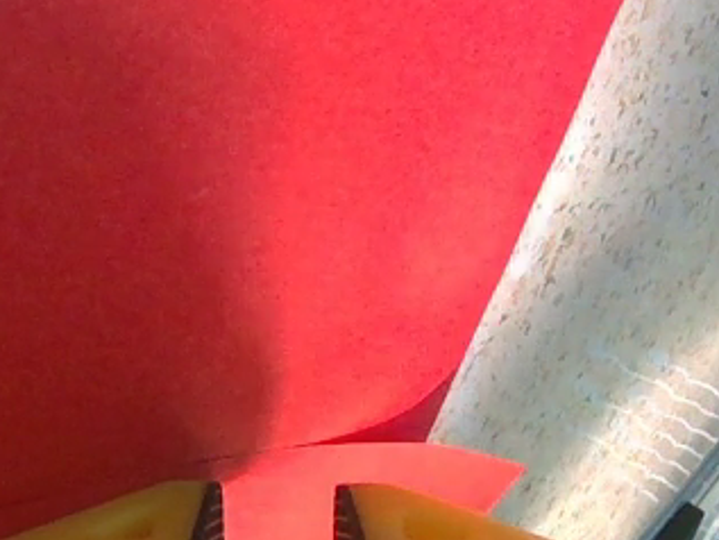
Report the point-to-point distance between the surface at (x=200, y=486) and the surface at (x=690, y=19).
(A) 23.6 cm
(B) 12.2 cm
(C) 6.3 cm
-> B
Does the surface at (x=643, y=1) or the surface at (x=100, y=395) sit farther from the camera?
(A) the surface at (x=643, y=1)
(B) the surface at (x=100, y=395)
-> A
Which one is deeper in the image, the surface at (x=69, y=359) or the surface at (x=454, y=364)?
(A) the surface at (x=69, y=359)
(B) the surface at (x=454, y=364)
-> B
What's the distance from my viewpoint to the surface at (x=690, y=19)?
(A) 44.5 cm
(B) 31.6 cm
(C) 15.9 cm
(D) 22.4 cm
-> C
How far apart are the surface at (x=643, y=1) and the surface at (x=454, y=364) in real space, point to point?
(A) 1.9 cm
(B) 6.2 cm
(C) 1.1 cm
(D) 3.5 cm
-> B
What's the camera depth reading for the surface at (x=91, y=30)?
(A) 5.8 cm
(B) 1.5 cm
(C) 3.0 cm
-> A
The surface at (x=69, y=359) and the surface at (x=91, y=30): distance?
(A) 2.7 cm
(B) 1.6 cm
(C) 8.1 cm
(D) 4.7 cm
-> A
